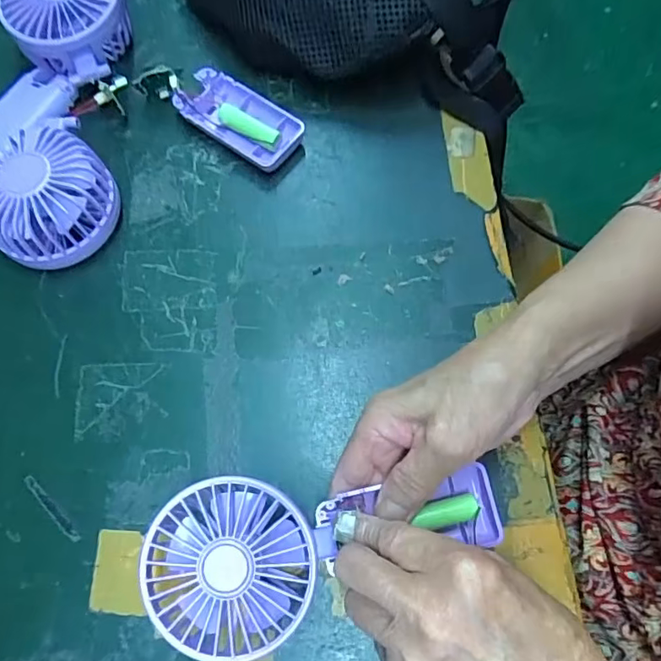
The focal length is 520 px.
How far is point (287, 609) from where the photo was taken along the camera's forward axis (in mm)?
239

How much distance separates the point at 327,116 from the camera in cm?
40.4

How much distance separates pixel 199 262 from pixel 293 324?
79mm

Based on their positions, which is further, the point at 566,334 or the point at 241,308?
the point at 241,308

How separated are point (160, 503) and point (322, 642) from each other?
120 millimetres

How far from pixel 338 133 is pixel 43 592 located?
0.357m

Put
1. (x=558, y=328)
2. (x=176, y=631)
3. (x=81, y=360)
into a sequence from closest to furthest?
(x=176, y=631), (x=558, y=328), (x=81, y=360)

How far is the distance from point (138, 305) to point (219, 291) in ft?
0.180

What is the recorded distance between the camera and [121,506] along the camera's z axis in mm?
294

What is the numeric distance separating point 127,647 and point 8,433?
0.482 feet

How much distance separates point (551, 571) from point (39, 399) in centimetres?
32.2

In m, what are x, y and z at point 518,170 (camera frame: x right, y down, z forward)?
(0.521, -0.435, 1.527)

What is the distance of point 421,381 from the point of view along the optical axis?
0.261 metres

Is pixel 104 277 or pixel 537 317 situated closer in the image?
pixel 537 317

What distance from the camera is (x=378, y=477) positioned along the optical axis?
0.911ft

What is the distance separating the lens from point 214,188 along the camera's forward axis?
1.250 feet

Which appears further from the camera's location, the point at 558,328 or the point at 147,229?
the point at 147,229

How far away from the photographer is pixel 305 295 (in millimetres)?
348

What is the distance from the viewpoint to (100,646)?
0.867 feet

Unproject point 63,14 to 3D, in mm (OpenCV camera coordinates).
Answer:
(-189, -220, 385)

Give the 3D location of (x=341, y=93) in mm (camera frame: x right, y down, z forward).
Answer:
(7, -170, 400)

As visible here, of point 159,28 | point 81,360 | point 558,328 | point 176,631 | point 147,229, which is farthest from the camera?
point 159,28

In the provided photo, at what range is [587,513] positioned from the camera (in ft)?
1.006
